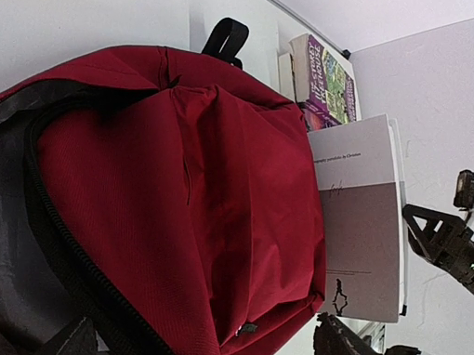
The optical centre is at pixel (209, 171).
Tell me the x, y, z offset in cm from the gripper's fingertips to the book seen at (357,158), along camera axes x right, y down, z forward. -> 19.5, -6.9, 29.5
